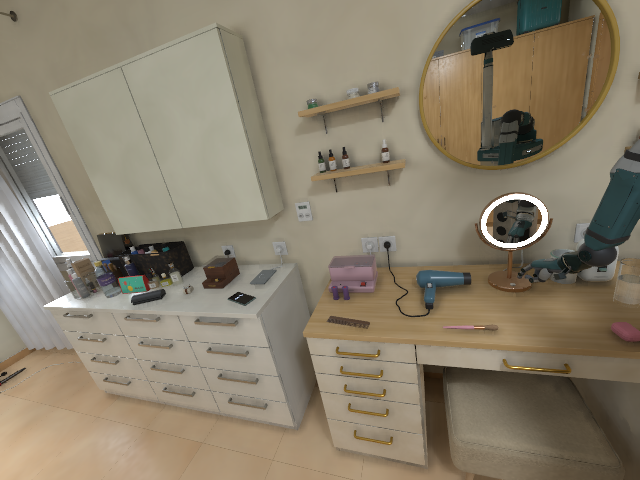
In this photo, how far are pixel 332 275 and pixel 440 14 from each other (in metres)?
1.122

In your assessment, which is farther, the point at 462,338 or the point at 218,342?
the point at 218,342

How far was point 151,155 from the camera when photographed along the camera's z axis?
1403mm

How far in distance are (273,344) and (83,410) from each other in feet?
5.640

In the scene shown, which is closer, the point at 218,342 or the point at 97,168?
the point at 218,342

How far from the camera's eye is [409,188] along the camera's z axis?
1274mm

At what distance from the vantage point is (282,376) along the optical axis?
137.9cm

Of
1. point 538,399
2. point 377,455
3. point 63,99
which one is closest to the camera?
point 538,399

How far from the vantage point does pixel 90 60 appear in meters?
1.515

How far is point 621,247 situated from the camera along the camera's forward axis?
3.666 ft

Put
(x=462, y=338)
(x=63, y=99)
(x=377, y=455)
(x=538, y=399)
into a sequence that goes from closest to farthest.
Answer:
1. (x=462, y=338)
2. (x=538, y=399)
3. (x=377, y=455)
4. (x=63, y=99)

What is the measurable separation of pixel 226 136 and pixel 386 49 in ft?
2.507

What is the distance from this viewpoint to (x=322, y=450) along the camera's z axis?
1.381 meters

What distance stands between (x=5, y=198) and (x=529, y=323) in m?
3.306

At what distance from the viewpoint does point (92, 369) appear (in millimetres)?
1919

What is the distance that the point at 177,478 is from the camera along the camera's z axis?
54.66 inches

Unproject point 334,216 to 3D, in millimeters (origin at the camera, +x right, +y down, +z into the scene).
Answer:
(76, -124, 1441)

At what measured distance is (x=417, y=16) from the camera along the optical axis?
3.372ft

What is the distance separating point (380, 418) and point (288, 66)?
1.589 m

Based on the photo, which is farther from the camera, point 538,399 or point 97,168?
point 97,168

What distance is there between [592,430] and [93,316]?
241.1 centimetres

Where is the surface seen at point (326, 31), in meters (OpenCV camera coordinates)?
(0.027, -0.864, 1.132)

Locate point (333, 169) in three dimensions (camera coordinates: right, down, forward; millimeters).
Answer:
(64, -336, 1301)
